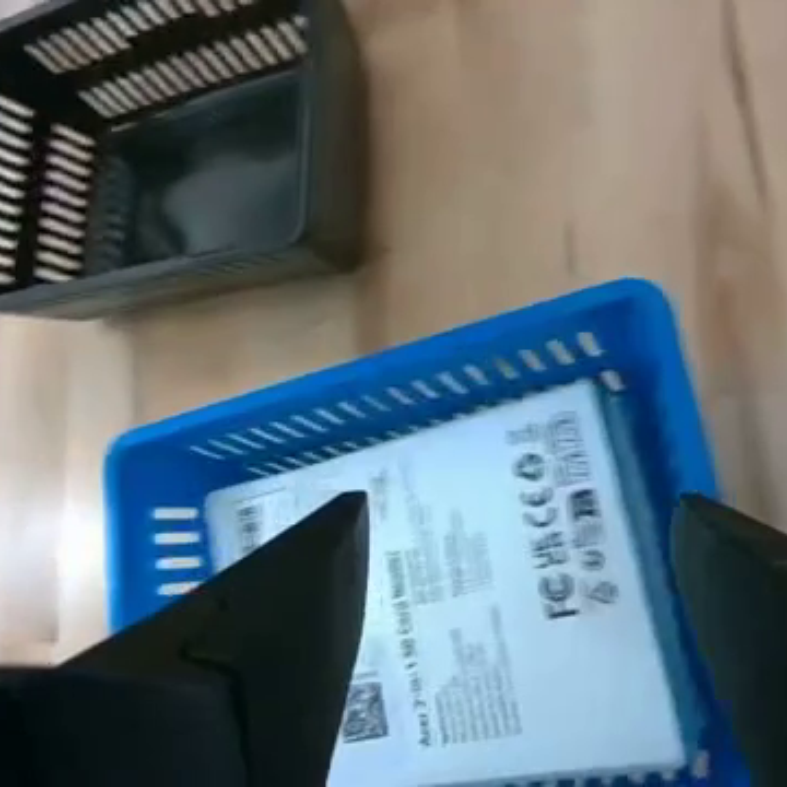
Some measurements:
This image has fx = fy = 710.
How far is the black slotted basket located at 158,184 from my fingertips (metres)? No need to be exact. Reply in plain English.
0.24 meters in a straight line.

